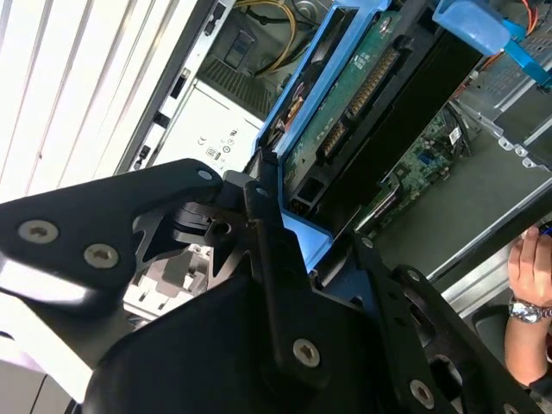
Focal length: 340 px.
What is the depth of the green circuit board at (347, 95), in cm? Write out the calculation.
Physical span ≈ 7.0 cm
Endpoints: (287, 186), (400, 17)
Span in pixels = √((400 - 287)² + (186 - 17)²) = 203 px
Distance from the camera = focal length × physical span / span in pixels = 340 × 7.0 / 203 = 11.7 cm
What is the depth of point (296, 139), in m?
0.154
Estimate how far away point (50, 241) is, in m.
0.065
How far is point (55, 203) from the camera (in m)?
0.073
